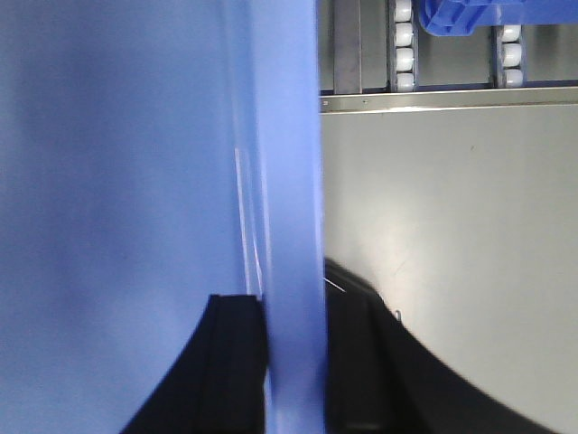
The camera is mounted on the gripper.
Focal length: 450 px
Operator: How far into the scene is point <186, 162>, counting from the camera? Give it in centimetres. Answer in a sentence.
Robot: Point <186, 162> sits about 19.4 cm away.
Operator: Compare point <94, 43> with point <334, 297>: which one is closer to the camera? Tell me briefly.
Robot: Should be point <334, 297>.
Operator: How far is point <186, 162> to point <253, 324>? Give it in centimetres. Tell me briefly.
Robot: ~11.3 cm
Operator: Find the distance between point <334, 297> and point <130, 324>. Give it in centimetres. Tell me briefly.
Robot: ~13.5 cm
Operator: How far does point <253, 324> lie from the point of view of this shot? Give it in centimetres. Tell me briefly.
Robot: Approximately 9.7 cm.
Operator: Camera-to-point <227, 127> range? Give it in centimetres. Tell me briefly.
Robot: 19.4 cm, roughly.
